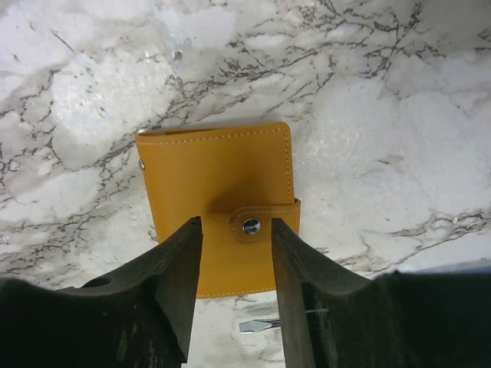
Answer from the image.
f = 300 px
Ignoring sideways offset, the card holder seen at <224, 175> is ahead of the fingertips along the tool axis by 2.5 cm.
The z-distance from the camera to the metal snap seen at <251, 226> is 16.7 cm.
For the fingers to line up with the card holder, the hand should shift 0.6 cm to the left.
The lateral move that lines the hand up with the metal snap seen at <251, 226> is 0.8 cm to the right.
